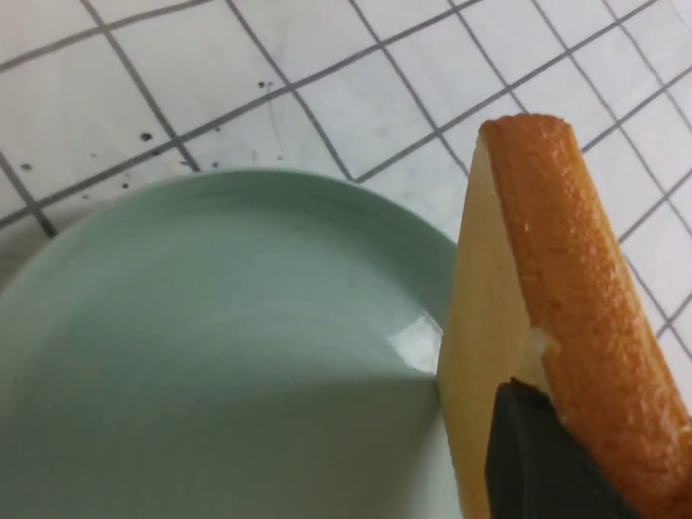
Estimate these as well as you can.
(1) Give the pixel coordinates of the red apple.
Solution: not in frame
(2) Find the plate and give the pixel.
Solution: 197,324
